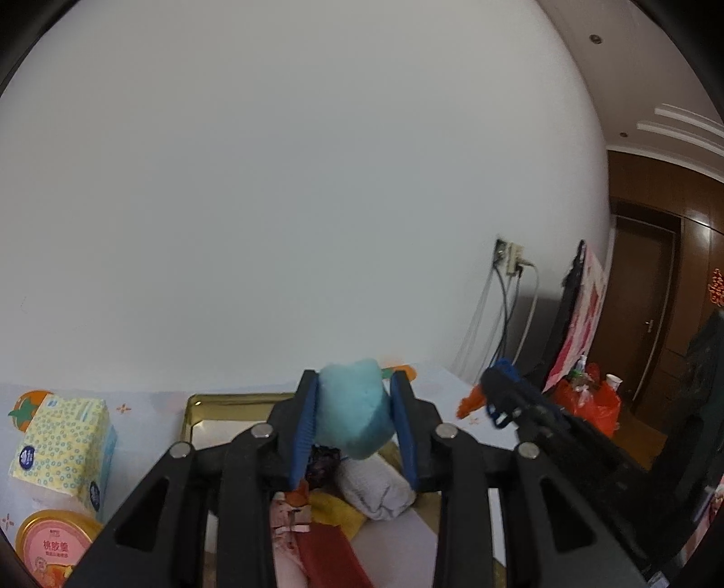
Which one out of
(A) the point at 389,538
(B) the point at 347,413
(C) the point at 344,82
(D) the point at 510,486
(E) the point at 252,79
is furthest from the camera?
(C) the point at 344,82

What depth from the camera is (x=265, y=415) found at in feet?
0.97

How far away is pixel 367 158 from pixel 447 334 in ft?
1.34

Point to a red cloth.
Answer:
(331,557)

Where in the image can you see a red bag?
(588,403)

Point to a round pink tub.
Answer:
[54,543]

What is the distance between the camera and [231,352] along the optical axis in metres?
0.34

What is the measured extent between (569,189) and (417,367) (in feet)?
3.16

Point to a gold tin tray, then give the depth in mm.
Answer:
[195, 407], 248 mm

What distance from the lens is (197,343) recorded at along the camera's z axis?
1.023ft

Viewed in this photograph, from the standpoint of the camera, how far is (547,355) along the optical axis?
2.209ft

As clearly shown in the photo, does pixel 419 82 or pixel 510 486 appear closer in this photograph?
pixel 510 486

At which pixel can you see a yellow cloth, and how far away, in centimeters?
[335, 511], 18.3 centimeters

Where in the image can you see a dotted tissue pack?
[64, 448]

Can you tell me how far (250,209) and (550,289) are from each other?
104.7 centimetres

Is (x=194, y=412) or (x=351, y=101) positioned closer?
(x=194, y=412)

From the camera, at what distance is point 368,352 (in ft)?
1.56

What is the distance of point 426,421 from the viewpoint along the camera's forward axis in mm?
84

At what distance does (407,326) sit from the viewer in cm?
50.5

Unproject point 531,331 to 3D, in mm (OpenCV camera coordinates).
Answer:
(643, 89, 862)

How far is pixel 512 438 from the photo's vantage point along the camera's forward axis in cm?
33.4

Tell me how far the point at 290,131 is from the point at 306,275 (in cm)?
18.7

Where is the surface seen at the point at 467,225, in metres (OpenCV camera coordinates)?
(0.223, -0.163, 0.505)
